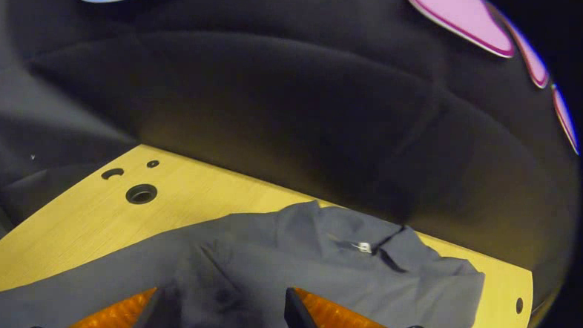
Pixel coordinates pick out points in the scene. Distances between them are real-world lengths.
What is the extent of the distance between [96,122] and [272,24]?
402mm

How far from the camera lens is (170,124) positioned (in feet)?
1.110

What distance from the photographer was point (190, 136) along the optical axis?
0.352 m

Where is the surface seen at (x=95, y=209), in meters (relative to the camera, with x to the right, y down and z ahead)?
(-0.273, 0.067, 0.246)

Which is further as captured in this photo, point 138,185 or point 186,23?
point 138,185

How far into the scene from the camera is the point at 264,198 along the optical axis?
34.6 cm

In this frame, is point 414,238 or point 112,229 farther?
point 414,238

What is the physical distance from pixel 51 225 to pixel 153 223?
0.170m

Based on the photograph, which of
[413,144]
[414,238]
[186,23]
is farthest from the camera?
[414,238]

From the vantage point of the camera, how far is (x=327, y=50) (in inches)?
7.79

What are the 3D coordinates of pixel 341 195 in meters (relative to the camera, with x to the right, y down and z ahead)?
(0.078, 0.052, 0.356)

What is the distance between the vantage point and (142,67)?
0.251 m

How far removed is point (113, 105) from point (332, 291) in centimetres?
46.6

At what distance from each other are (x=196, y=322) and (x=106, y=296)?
10.3 centimetres

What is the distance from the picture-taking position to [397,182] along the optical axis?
0.298m

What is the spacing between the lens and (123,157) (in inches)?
14.33

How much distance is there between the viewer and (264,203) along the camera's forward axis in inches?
13.24

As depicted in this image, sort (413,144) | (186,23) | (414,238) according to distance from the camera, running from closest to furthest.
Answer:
(186,23) < (413,144) < (414,238)

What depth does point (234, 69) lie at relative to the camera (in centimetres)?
23.7

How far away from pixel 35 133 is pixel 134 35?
1.086ft

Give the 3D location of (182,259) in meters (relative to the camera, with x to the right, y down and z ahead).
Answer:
(-0.111, 0.114, 0.212)

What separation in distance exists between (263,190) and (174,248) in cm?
17.3

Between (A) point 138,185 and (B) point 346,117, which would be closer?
(B) point 346,117
